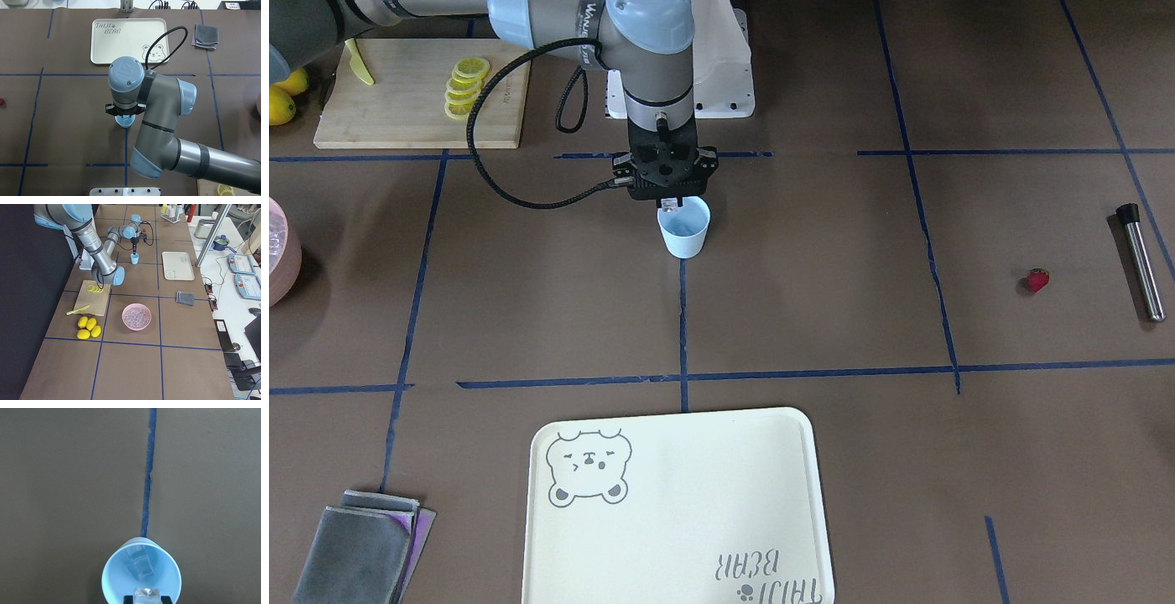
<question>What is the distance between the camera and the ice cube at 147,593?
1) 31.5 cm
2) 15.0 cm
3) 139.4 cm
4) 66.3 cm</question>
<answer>2</answer>
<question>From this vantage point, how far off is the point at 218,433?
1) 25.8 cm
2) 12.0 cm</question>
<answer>1</answer>
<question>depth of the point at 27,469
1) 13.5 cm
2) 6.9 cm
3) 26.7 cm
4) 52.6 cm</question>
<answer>3</answer>
